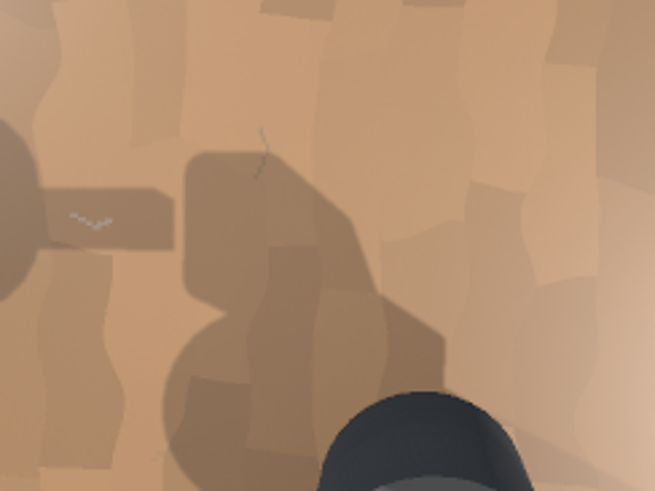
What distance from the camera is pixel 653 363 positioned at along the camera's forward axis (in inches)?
7.05

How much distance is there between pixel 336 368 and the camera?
0.599 ft

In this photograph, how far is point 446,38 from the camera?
17.5cm

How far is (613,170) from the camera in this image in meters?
0.18

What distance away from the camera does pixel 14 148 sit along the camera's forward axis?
0.18m
